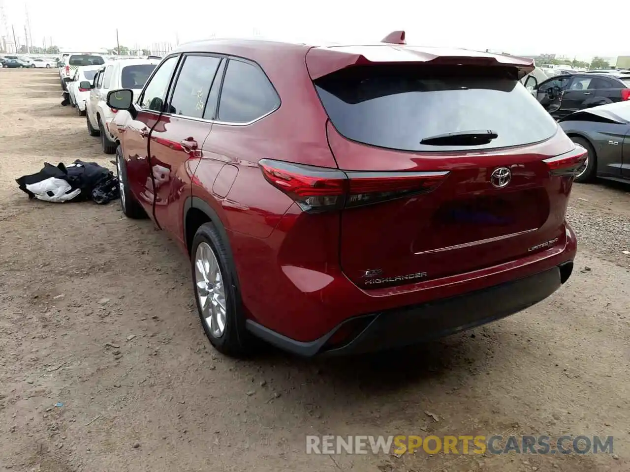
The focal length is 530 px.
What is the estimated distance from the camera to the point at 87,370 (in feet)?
10.2

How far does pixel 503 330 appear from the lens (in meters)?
3.59

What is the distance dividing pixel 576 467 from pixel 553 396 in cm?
53

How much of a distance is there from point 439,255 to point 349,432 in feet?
3.24

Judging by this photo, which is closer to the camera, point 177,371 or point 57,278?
point 177,371

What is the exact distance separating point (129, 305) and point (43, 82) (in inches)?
1387

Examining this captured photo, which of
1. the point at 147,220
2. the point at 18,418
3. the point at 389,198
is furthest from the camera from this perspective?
the point at 147,220

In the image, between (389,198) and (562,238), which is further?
(562,238)

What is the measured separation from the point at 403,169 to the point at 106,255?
3584 mm

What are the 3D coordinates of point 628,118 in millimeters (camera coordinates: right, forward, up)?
(4280, 7188, 1601)

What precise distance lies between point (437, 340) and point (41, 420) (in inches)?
92.3

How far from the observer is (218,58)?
3342 mm

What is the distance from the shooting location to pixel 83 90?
42.6 feet

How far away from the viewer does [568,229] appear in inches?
121

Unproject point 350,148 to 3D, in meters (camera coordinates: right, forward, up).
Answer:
(0.15, 2.23, 0.37)

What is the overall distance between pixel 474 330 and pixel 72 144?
10093 millimetres

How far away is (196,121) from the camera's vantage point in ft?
11.0

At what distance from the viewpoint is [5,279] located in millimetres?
4375

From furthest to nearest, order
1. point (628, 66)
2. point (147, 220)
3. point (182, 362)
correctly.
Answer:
point (628, 66) → point (147, 220) → point (182, 362)

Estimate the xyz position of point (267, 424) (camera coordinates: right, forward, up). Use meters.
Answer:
(-0.24, 2.68, -0.96)

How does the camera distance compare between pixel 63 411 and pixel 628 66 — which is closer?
pixel 63 411

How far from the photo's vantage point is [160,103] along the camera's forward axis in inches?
162

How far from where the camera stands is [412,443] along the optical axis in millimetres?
2531
